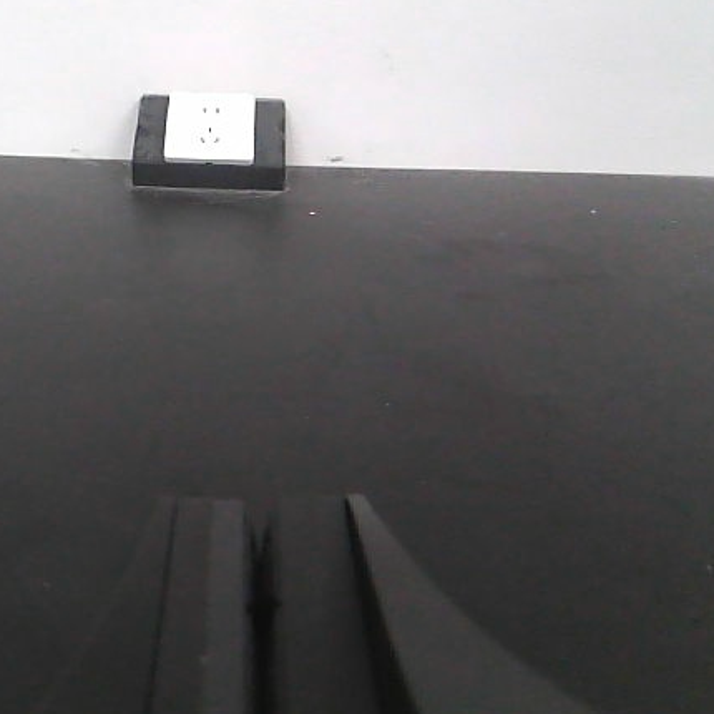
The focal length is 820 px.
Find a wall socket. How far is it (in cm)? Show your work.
Pixel: (210, 125)
Edge pixels: (166, 126), (255, 129)
Size in pixels = √((255 − 166)² + (129 − 126)²) = 89 px
Physical size ≈ 8.7 cm
Depth = focal length × physical size ÷ size in pixels = 820 × 8.7 ÷ 89 = 80.2 cm
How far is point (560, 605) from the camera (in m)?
0.332
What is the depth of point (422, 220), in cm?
72.6
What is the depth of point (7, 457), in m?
0.407
